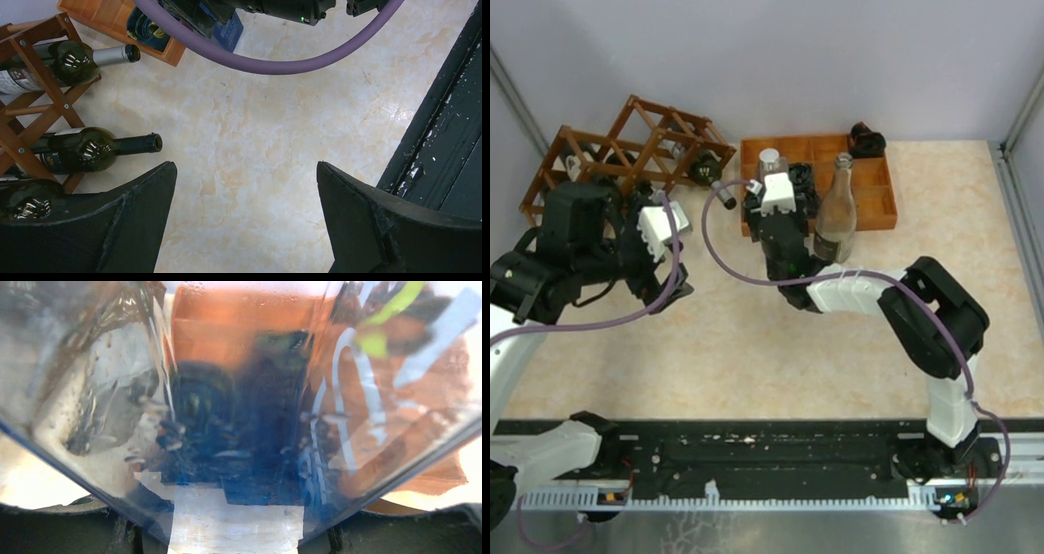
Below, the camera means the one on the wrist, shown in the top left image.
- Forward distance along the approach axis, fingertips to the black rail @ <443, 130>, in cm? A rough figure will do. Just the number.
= 17
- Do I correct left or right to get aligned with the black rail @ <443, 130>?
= right
